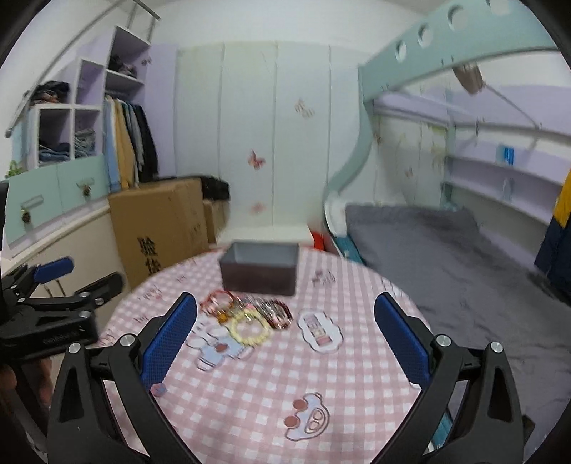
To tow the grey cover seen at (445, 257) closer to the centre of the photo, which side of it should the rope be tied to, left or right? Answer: left
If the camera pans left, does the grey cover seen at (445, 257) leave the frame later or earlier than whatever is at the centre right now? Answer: earlier
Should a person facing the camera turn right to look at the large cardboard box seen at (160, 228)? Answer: yes
